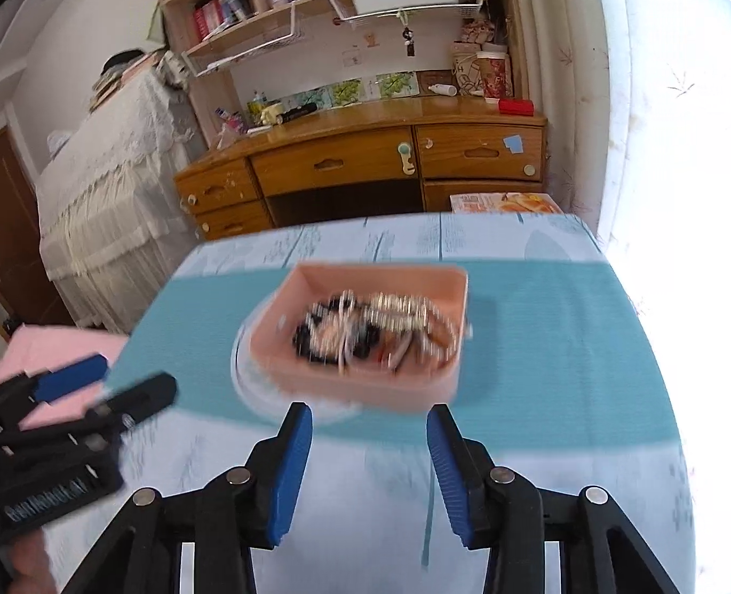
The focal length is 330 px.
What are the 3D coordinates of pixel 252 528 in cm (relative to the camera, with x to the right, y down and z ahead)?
(-2.6, 5.1, 5.7)

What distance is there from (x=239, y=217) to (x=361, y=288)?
0.888 meters

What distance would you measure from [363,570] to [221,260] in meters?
0.489

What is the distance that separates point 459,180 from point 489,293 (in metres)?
0.609

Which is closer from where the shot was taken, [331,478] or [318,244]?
[331,478]

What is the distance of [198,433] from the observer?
10.48 inches

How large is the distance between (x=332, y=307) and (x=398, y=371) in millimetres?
110

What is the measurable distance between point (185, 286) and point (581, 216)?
84.5 centimetres

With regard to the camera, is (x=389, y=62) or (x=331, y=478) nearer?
(x=331, y=478)

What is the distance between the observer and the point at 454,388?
24.0 cm

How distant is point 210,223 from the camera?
1106mm

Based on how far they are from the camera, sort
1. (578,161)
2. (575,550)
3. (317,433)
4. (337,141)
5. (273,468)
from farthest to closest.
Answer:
(337,141)
(578,161)
(317,433)
(273,468)
(575,550)

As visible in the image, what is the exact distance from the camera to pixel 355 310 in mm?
330

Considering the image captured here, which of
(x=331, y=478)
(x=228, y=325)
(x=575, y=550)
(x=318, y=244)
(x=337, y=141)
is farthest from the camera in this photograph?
(x=337, y=141)

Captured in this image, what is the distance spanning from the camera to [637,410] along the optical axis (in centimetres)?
18.9

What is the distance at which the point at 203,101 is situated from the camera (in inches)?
41.57

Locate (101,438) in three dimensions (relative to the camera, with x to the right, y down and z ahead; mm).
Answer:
(-111, 55, 94)

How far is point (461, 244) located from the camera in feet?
1.313

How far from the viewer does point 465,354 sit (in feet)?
0.904

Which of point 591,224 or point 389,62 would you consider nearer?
point 591,224

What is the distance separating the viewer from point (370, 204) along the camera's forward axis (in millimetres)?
969

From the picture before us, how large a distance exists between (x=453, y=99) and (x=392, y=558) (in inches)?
46.66

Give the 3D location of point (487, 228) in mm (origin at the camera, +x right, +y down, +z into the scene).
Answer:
(165, -96, 418)
